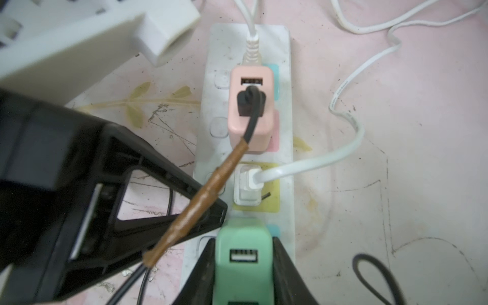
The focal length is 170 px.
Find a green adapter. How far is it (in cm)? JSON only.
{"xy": [243, 286], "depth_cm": 7.5}
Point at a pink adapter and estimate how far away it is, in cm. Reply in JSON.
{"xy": [246, 75], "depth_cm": 10.3}
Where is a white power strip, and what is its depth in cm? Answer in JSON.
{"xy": [227, 35], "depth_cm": 16.4}
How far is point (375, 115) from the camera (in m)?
0.174
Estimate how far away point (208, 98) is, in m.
0.148
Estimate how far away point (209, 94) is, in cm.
14.9
